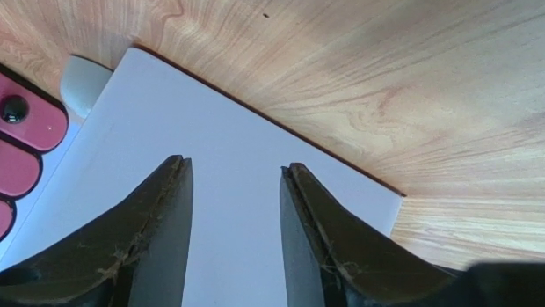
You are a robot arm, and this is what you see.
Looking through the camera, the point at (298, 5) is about 13.0 cm away.
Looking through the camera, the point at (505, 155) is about 16.2 cm away.
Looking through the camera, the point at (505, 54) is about 11.0 cm away.
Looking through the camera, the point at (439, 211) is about 26.8 cm away.
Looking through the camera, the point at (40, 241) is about 21.5 cm away.
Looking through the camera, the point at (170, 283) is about 10.3 cm away.
